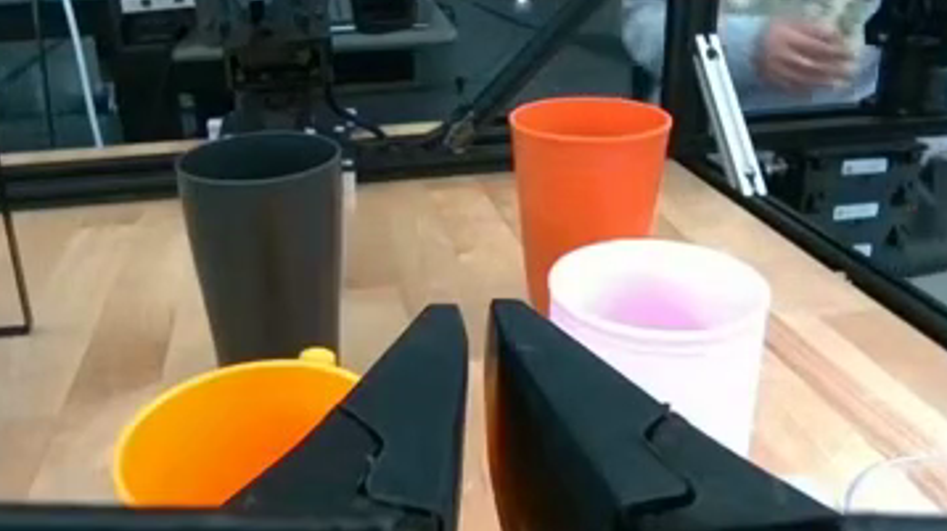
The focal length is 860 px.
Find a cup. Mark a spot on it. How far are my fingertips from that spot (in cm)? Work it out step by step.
Where the fingertips would meet: pixel (475, 341), depth ~ 11.0 cm
Cup: pixel (662, 302), depth ~ 38.8 cm
Ahead = object depth - fingertip depth = 38.8 - 11.0 = 27.8 cm
Right of the fingertips ~ 11.0 cm
Down from the fingertips ~ 3.1 cm
Straight-line distance = sqrt(ahead**2 + right**2 + down**2) = sqrt(27.8**2 + 11.0**2 + 3.1**2) = 30.1 cm
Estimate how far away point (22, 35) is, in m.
1.099
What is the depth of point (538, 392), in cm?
7.8
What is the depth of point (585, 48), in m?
0.815
